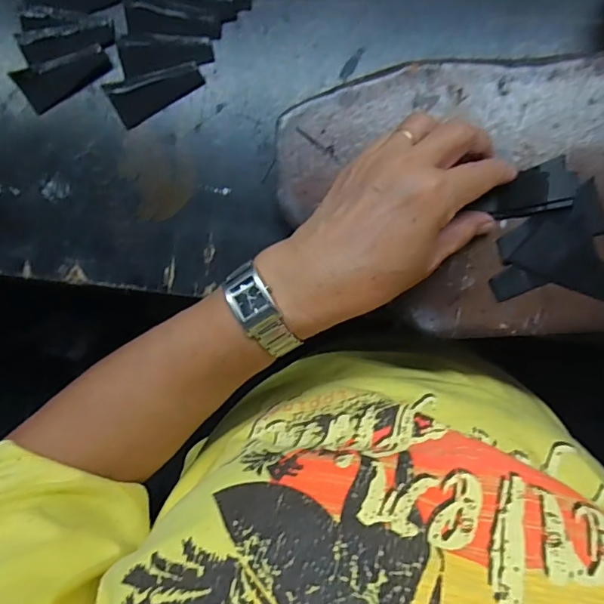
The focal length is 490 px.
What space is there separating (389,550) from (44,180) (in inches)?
12.83

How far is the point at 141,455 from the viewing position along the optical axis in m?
0.283

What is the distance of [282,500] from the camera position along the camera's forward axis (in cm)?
20.5

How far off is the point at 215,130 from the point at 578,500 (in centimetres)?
30.3

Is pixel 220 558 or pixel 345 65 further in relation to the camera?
pixel 345 65

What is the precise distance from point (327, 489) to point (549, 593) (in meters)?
0.090

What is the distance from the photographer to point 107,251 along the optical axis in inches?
13.58

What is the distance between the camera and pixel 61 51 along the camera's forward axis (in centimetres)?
34.8

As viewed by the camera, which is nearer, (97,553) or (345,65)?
(97,553)

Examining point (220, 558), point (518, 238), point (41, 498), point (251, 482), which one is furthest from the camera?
point (518, 238)

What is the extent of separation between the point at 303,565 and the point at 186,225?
0.766 ft

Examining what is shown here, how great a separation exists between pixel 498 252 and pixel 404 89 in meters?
0.120

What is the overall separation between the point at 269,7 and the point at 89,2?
127 mm

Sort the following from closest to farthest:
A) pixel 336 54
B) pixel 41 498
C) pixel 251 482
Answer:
pixel 251 482, pixel 41 498, pixel 336 54

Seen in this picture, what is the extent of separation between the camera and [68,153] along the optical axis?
0.346m

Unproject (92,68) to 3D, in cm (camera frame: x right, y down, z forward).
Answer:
(-14.7, -16.4, 34.6)

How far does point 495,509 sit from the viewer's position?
21.2 centimetres

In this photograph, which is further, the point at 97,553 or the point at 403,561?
the point at 97,553

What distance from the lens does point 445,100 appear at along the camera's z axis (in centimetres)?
31.2

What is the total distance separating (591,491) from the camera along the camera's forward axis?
0.860 ft

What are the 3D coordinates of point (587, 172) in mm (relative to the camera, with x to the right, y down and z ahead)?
(176, -80, 304)

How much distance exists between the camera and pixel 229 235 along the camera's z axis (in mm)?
342

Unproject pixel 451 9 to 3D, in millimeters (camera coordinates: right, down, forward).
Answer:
(101, -198, 332)
